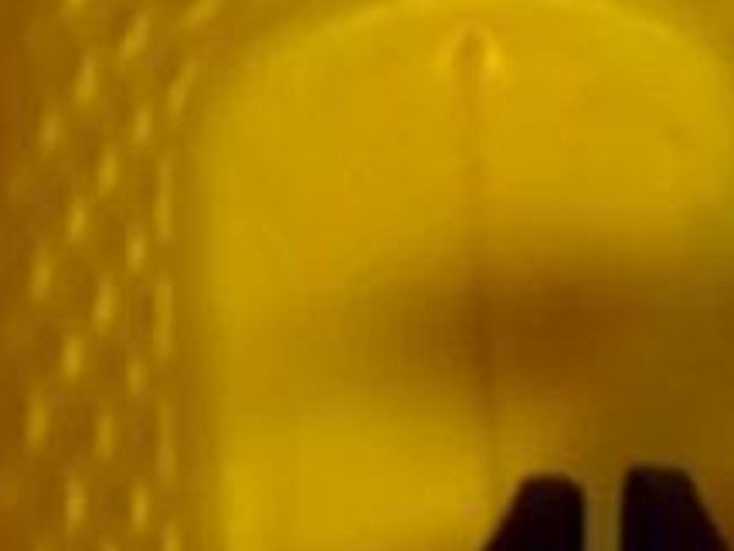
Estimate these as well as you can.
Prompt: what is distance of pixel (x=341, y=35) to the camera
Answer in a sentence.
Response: The depth of pixel (x=341, y=35) is 0.304 m.

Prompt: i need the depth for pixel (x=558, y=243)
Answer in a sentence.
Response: In this image, the depth of pixel (x=558, y=243) is roughly 0.282 m.

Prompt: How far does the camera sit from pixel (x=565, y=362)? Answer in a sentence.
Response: In camera coordinates, pixel (x=565, y=362) has a depth of 0.274 m.

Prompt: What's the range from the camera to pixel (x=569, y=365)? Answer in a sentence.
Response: Pixel (x=569, y=365) has a depth from the camera of 0.274 m.

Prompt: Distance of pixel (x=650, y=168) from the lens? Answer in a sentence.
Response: From the viewpoint of this photo, pixel (x=650, y=168) is 0.283 m away.

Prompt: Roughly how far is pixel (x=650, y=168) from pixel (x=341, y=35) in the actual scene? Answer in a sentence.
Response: A string stretched from pixel (x=650, y=168) to pixel (x=341, y=35) would measure 0.078 m.

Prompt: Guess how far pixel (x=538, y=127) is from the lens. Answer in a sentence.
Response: The depth of pixel (x=538, y=127) is 0.291 m.

